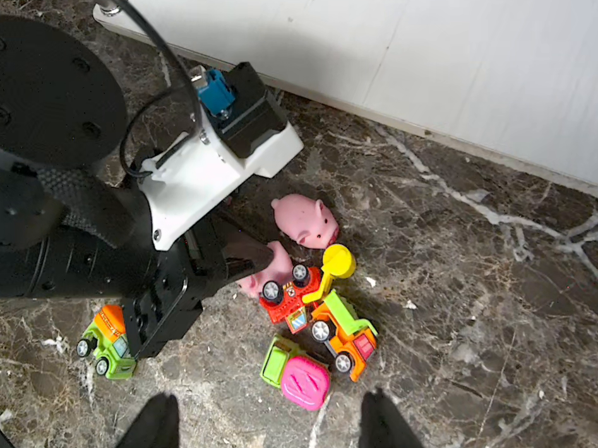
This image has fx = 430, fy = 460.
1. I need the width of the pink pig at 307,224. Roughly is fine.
30 millimetres
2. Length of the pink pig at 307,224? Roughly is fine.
47 millimetres
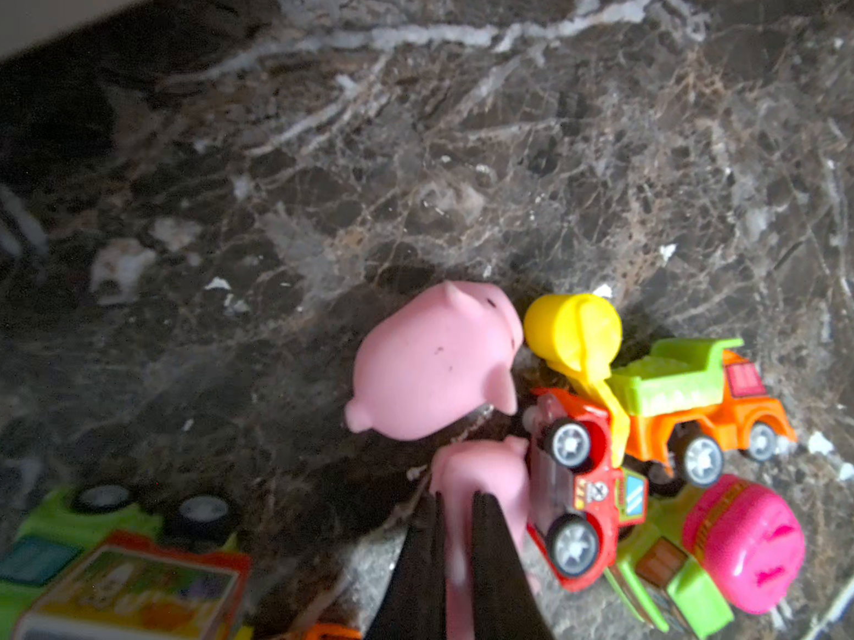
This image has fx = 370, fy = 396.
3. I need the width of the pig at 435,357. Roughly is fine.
37 millimetres
